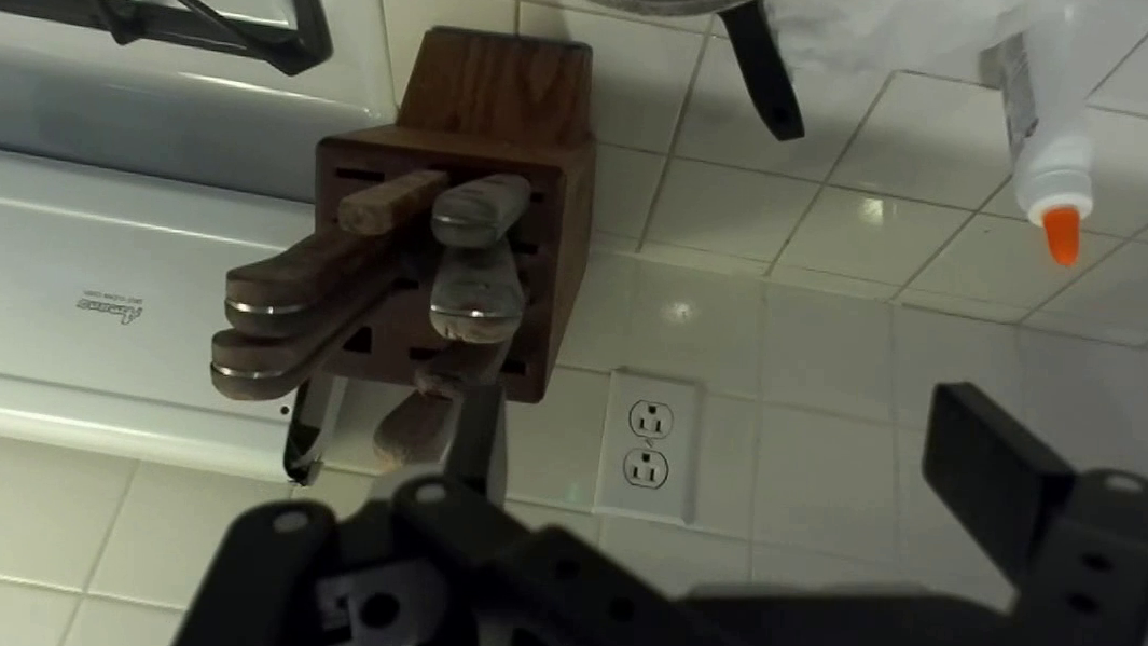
> check: width of the glue bottle at pixel x=1046, y=88 < 5.9cm?
Yes.
> Who's farther from the camera here, the knife block at pixel x=495, y=101 or the glue bottle at pixel x=1046, y=88?
The knife block.
> How far is the knife block at pixel x=495, y=101 to the glue bottle at pixel x=1046, y=88?
27.9cm.
